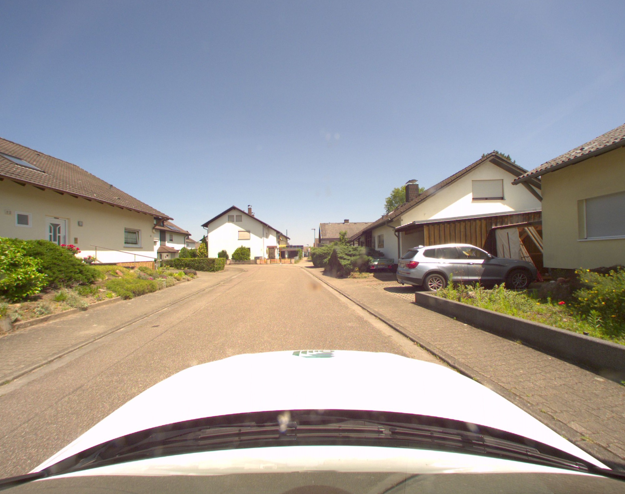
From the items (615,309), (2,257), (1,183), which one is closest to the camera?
(615,309)

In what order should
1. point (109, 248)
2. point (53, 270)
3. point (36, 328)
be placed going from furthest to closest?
point (109, 248), point (53, 270), point (36, 328)

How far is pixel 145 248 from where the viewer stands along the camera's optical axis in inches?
658

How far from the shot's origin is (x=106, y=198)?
13499 mm

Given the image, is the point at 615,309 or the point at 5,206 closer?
the point at 615,309

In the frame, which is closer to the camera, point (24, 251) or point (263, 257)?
point (24, 251)

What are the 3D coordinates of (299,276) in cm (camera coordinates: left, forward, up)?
(91, 1749, -200)

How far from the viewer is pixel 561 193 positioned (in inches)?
332

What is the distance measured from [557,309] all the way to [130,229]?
19184mm

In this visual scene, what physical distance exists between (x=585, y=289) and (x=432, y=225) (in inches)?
283

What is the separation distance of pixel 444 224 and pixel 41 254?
15099 mm

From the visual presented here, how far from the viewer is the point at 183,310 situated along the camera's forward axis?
7421mm

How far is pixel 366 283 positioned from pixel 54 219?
46.0ft

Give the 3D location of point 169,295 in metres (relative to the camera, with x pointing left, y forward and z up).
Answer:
(5.73, 10.21, -1.92)

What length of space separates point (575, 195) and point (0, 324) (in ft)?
48.8

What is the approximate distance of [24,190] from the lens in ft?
32.3

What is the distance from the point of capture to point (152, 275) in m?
13.1

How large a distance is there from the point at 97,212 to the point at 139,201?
19.1ft

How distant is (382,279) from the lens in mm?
13746

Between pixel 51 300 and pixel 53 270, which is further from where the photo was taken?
pixel 53 270

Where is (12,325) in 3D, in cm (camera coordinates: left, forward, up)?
(624, 527, -161)

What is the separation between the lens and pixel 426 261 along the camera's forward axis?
29.7 ft

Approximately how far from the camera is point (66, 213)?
11.5 meters
